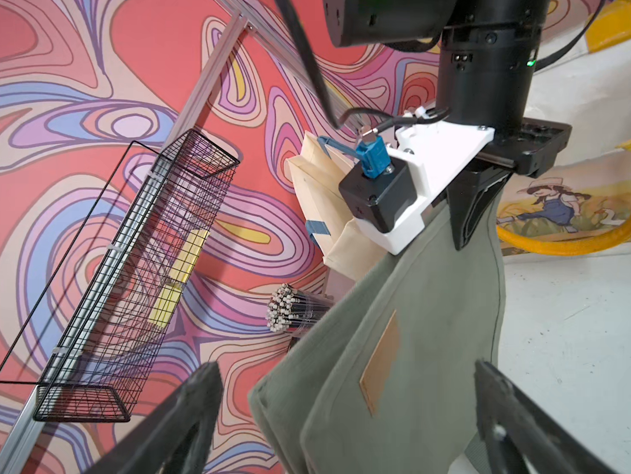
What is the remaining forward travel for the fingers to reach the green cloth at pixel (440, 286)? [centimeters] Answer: 11
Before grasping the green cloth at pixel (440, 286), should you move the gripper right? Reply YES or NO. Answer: YES
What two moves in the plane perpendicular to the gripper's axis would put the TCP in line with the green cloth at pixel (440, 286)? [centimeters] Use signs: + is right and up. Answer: [7, -5]
